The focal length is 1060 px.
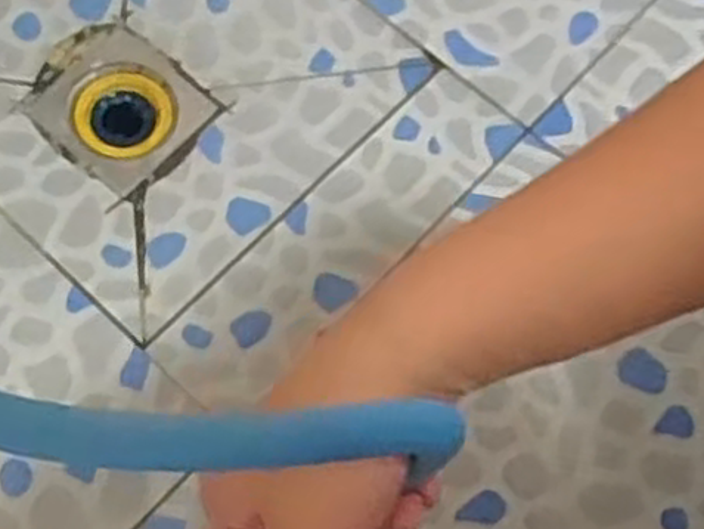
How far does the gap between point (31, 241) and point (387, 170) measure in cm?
24.5

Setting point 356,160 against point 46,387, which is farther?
point 356,160

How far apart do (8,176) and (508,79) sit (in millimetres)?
353

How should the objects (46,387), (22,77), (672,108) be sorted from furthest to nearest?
(22,77), (46,387), (672,108)

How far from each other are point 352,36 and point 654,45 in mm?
213

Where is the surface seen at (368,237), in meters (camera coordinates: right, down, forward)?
(0.009, -0.018, 0.702)

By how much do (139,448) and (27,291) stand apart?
429mm

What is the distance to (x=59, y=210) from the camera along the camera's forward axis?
2.221 ft

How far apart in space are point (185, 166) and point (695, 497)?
37.9cm

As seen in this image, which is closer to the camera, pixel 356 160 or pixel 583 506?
pixel 583 506

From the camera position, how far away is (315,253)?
694 mm

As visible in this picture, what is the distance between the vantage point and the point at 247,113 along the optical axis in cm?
73.4

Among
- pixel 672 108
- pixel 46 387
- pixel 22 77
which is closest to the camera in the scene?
pixel 672 108

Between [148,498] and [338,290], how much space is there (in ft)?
0.598

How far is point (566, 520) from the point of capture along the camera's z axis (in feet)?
2.094

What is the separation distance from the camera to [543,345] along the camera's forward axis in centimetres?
33.6

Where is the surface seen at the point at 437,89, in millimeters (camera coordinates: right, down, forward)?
(58, -122, 758)

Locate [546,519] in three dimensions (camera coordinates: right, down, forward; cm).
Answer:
(11.1, 14.8, 63.6)

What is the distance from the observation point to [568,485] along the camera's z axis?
65.6 centimetres

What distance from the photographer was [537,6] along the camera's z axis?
796 millimetres

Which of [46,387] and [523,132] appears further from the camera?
[523,132]

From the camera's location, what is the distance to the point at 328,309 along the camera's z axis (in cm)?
68.7

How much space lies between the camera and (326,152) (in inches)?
28.73
